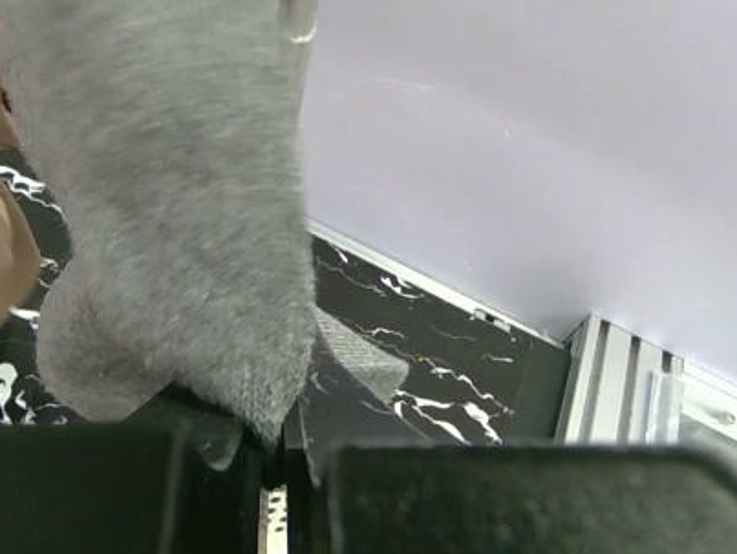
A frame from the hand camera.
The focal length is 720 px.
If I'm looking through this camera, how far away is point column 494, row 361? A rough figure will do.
62 centimeters.
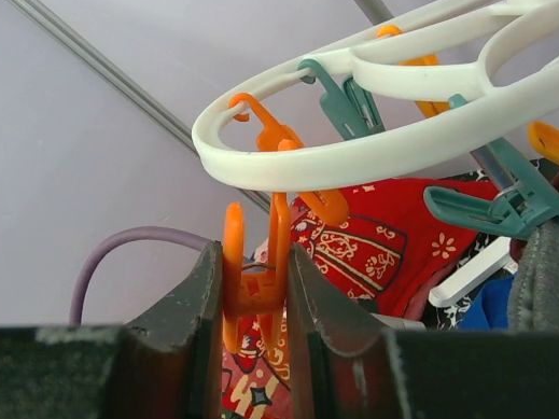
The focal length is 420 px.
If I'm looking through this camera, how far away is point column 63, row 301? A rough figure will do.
81 centimeters.
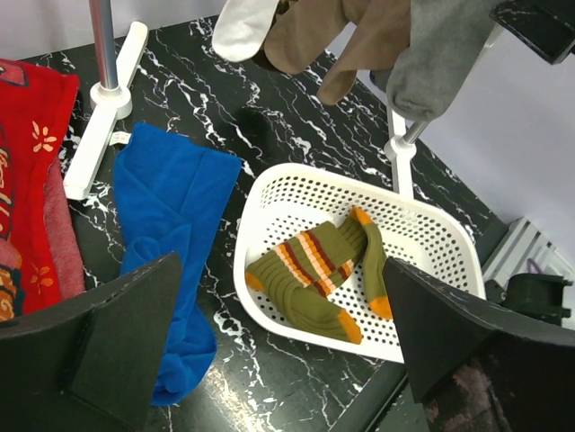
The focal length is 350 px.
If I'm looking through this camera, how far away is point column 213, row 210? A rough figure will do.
51 centimeters.
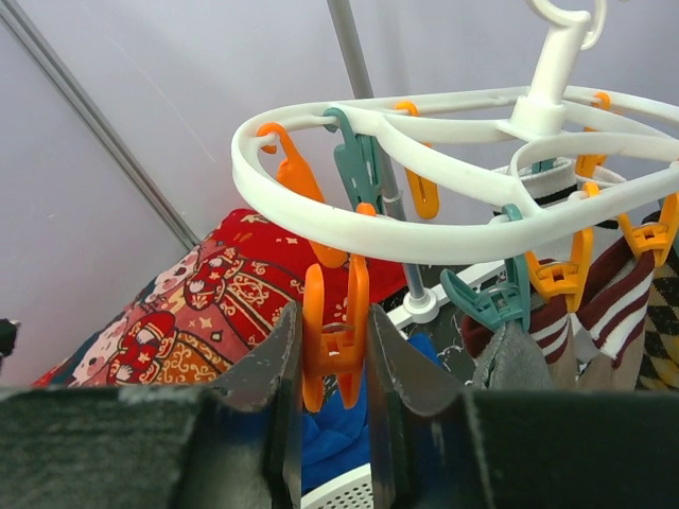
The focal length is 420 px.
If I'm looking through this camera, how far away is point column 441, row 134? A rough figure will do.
21 centimeters.
